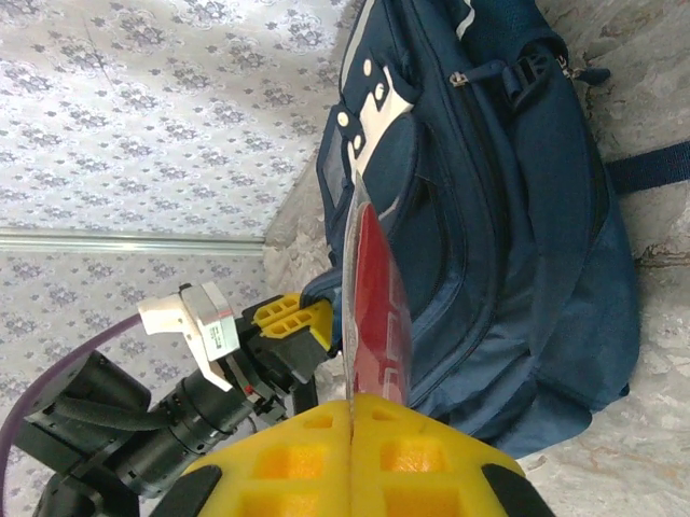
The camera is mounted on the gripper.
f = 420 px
Looking through the camera, the point at (347, 120) is about 0.435 metres away.
The distance from the camera to the point at (16, 311) is 0.804 metres.
The point at (96, 385) appears at a camera distance of 0.279 metres.
The distance from the camera to the point at (607, 343) is 0.261 metres.
